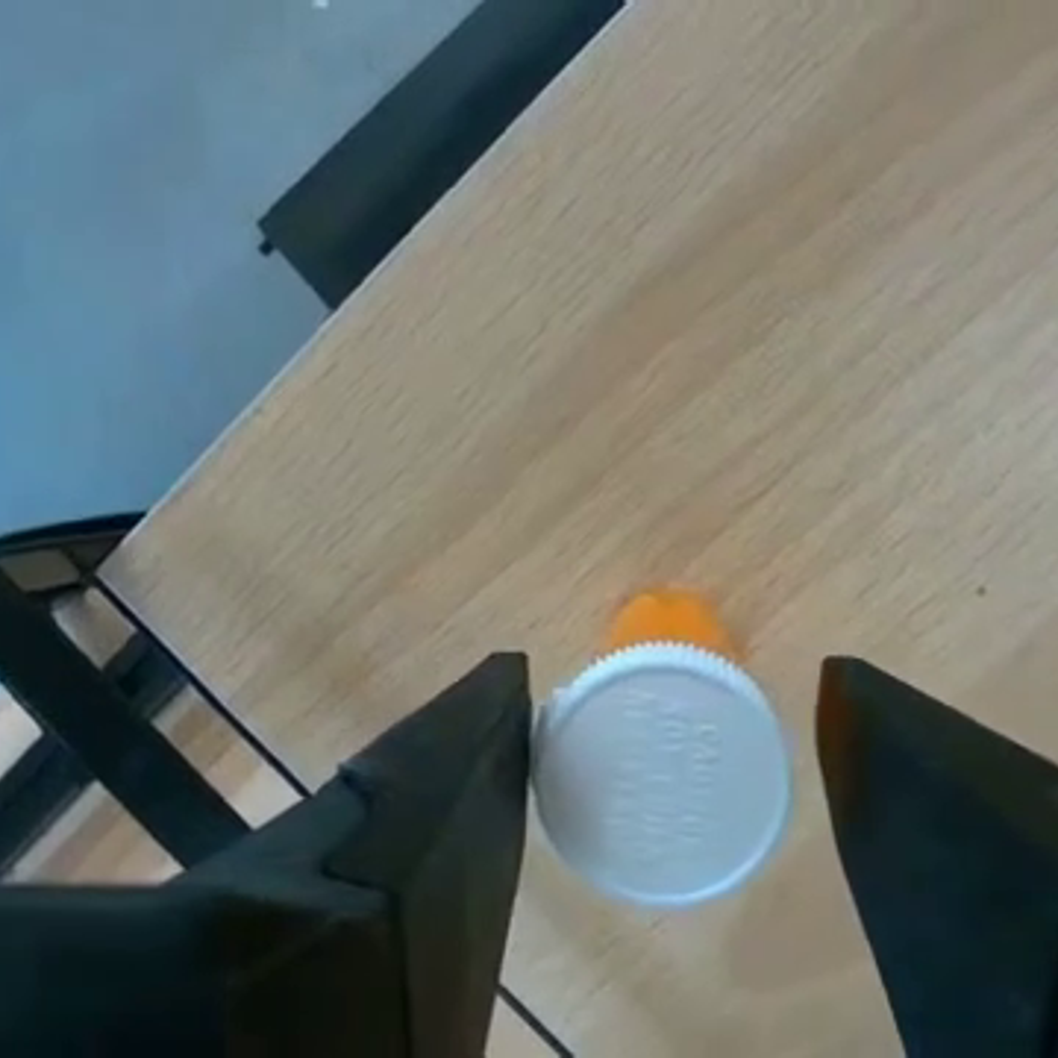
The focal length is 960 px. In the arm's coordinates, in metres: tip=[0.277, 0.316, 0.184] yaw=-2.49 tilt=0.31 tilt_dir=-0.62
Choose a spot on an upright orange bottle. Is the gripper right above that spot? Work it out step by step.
Upright orange bottle: pixel (662, 771)
Going straight down, the gripper lands at: (693, 703)
Error right in the image ≈ -0.003 m
Error up in the image ≈ -0.003 m
Image right, in the arm's axes = (cos(yaw), sin(yaw)) = (cos(-2.49), sin(-2.49)) = (-0.795, -0.606)
Image up, in the arm's axes = (-sin(yaw), cos(yaw)) = (0.606, -0.795)
Move = error right × image right + error up × image up = -0.003 × (-0.795, -0.606) + (-0.003) × (0.606, -0.795) = (0.001, 0.004) m
Target = tip + move = (0.277, 0.316) + (0.001, 0.004) = (0.278, 0.320) m
Distance to move = √(0.001² + 0.004²) = 0.004 m
Lined up (within 0.02 m)? 0.004 < 0.02, so yes
